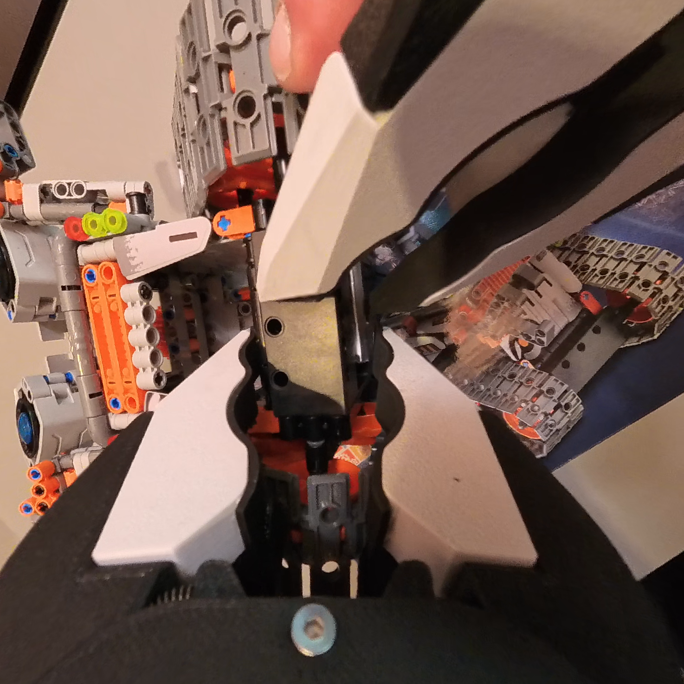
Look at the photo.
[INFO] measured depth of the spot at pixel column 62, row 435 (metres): 0.145
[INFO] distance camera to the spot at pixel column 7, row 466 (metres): 0.347
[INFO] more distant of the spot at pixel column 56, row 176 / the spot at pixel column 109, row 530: spot at pixel column 56, row 176
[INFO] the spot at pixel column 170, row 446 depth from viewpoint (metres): 0.078
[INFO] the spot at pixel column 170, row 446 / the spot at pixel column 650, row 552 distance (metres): 0.322
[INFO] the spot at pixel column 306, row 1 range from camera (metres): 0.069
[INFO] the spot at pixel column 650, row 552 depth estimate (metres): 0.253
